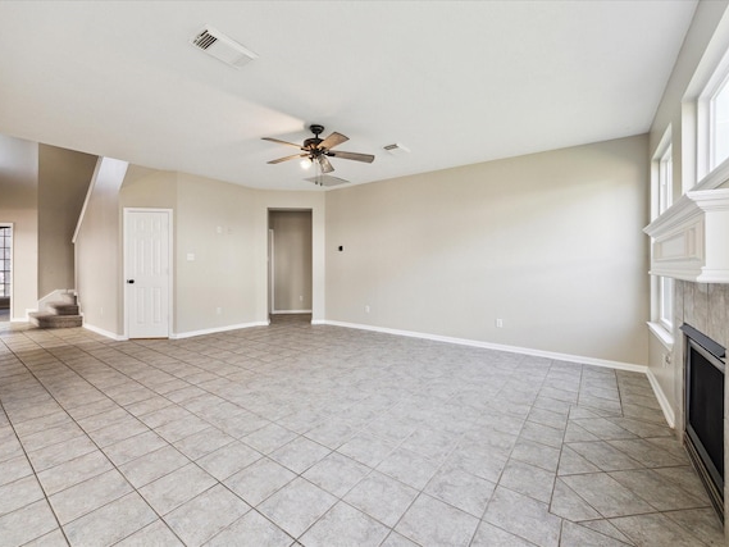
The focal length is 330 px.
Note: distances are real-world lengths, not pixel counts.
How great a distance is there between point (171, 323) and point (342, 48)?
16.1 ft

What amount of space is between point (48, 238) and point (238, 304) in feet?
16.4

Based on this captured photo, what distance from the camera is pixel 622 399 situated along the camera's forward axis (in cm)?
314

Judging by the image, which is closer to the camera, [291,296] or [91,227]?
[91,227]

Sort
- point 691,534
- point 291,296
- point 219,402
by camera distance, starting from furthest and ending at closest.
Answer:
point 291,296 > point 219,402 > point 691,534

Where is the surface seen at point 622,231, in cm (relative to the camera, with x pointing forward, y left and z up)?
(400, -302, 50)

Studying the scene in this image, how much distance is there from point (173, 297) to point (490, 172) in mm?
5350

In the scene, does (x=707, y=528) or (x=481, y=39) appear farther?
(x=481, y=39)

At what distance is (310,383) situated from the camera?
3.37 metres

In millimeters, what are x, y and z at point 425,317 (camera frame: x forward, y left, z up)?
(5484, -999, -728)

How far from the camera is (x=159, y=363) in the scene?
3954mm

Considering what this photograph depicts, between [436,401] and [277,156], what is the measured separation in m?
3.79

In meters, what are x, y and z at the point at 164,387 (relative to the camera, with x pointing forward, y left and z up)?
(3.18, 2.01, -1.14)

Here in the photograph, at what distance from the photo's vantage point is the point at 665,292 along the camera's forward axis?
357 cm

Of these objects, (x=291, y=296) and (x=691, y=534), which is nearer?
(x=691, y=534)

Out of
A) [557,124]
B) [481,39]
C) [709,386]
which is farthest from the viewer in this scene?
[557,124]

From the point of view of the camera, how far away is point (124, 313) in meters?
5.13

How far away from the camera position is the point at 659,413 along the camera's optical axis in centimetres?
285

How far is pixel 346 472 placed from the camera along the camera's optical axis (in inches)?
76.2

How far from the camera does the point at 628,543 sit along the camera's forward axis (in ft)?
4.93

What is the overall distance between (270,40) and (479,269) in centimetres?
394

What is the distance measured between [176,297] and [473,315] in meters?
4.78

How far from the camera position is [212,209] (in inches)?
227
